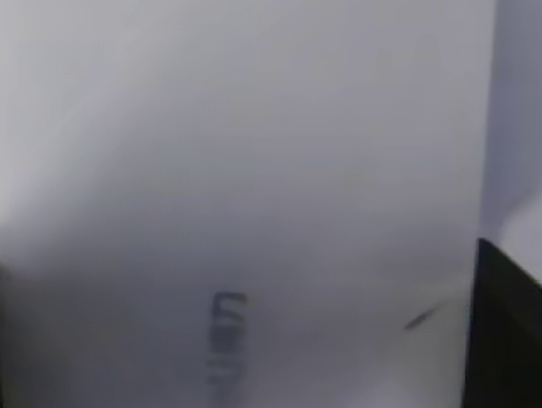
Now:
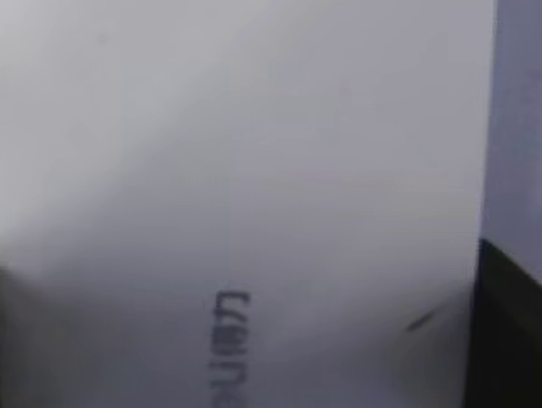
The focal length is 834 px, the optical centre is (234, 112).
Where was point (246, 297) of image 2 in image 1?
moved
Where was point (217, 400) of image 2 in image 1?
moved
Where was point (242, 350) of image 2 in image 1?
moved
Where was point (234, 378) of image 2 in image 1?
moved
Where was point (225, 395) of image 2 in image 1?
moved
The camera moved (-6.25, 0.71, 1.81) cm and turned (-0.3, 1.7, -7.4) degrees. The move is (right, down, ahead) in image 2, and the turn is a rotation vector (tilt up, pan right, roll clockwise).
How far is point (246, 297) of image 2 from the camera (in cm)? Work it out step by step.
Match in image 1: it moved, so can't triangulate
Depth by eye: about 10.0 cm
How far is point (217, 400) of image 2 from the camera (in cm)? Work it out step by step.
Match in image 1: it moved, so can't triangulate
Depth by eye: about 10.3 cm
